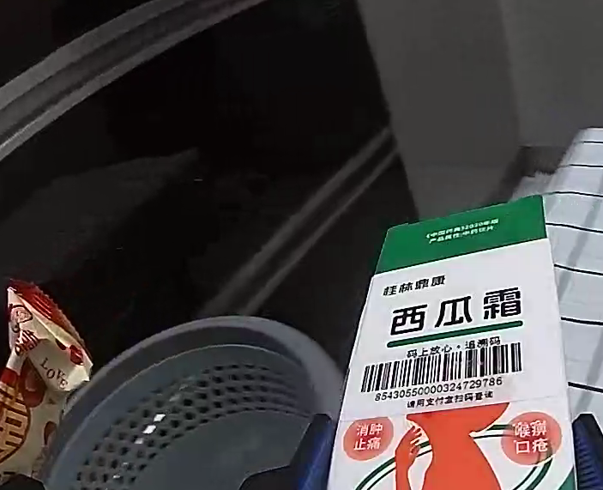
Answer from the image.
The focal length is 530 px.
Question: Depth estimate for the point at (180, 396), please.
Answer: approximately 15.8 in

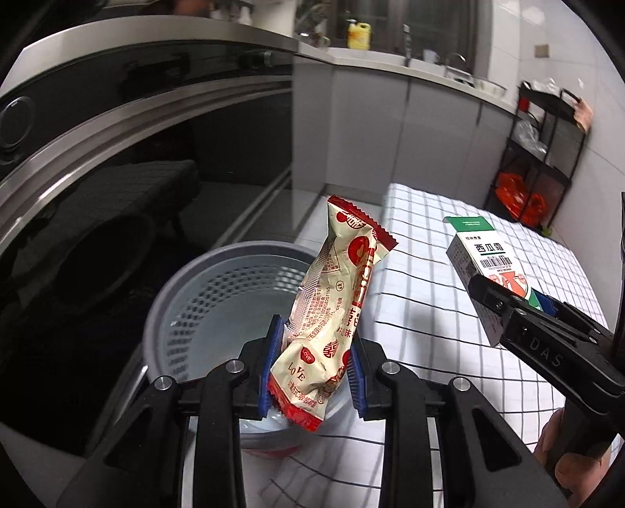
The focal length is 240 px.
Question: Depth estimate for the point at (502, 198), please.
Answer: approximately 30.1 in

